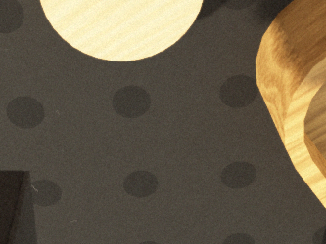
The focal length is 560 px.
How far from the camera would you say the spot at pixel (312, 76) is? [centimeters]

15.0

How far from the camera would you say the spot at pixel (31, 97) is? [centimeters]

18.8

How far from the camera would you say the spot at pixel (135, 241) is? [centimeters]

22.9

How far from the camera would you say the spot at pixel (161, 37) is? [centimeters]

15.4

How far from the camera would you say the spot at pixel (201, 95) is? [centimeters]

19.3

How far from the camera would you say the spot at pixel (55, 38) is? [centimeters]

17.6

